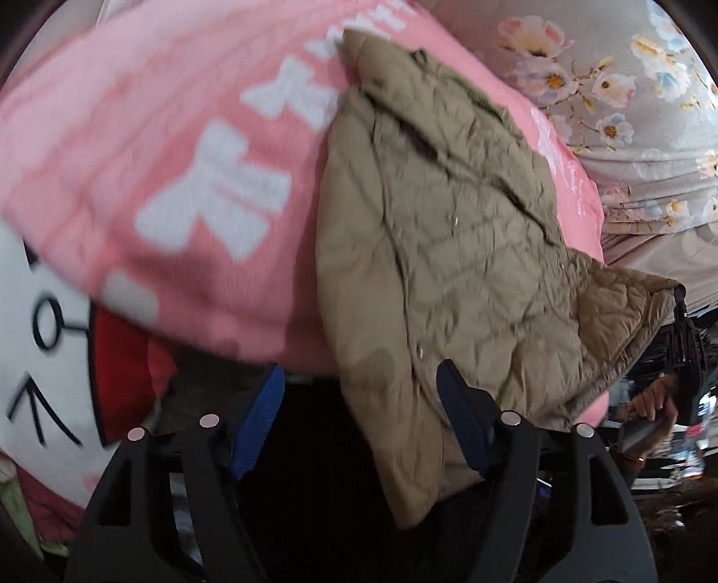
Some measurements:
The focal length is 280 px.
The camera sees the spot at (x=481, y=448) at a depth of 6.2 cm.
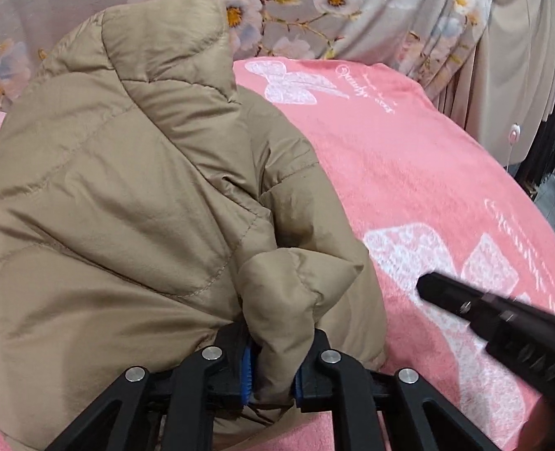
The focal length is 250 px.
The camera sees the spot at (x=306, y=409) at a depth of 6.1 cm.
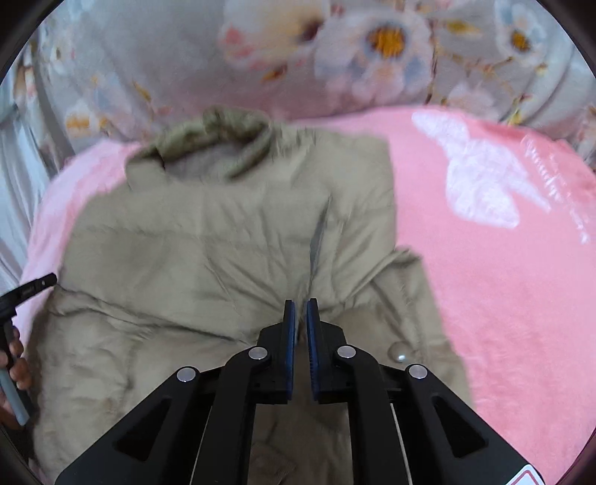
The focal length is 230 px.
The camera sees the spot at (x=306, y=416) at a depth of 9.0 cm.
